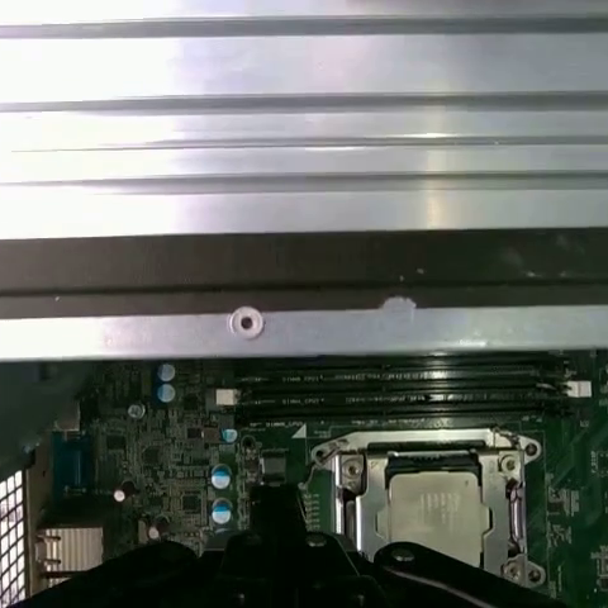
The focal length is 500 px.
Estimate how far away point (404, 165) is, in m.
0.25
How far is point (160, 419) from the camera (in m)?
0.22
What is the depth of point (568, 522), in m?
0.22
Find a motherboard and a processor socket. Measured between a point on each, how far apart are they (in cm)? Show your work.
Motherboard: at (504, 462), depth ≈ 21.6 cm
Processor socket: at (445, 490), depth ≈ 21.4 cm
Gap across the image ≈ 2.9 cm
Depth gap = 21.6 - 21.4 = 0.2 cm
Total distance = √(gap across the image² + depth gap²) = √(2.9² + 0.2²) = 2.9 cm
